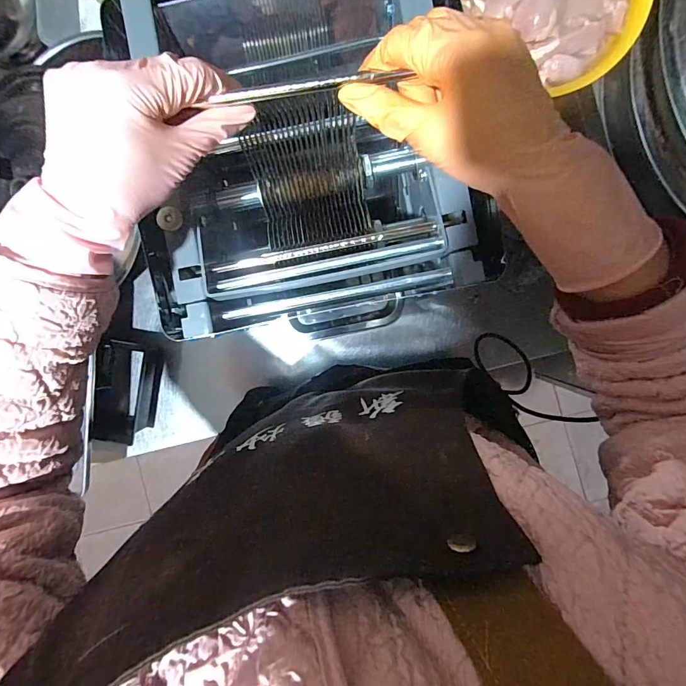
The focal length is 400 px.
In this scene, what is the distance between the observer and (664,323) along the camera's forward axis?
234mm

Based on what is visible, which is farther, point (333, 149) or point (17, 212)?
point (333, 149)

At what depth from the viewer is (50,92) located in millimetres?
206

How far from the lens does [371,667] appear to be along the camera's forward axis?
140 mm

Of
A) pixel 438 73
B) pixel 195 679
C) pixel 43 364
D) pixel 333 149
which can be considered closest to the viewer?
pixel 195 679

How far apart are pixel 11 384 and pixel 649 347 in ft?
1.23

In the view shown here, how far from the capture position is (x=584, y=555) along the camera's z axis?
0.534ft

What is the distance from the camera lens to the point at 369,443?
24.8 centimetres

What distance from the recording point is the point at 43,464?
270 millimetres

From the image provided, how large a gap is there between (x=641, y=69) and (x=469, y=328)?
0.45 m

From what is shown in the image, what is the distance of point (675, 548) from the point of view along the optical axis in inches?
8.03

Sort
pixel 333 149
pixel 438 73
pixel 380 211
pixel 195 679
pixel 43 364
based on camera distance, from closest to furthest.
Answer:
pixel 195 679
pixel 438 73
pixel 43 364
pixel 333 149
pixel 380 211

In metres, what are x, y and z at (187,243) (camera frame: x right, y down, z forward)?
(-0.127, -0.083, 0.315)

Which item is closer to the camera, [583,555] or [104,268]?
[583,555]

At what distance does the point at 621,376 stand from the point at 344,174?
27.0cm

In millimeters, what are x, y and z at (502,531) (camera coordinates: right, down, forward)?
(68, 79, 178)

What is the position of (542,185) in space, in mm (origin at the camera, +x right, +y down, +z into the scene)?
(108, -87, 210)

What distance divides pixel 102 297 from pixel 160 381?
16.53 inches

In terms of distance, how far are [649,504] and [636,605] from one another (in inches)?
4.18

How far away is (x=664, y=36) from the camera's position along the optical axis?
47.1 centimetres

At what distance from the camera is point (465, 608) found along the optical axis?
0.510ft
